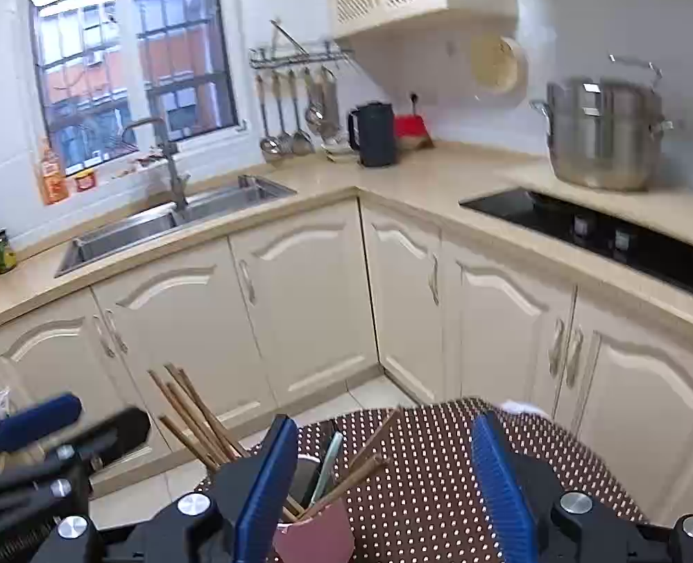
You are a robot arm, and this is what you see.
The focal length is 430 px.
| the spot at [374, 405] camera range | 153 cm |
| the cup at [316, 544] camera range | 32 cm |
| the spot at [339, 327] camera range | 150 cm |
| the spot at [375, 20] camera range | 135 cm |
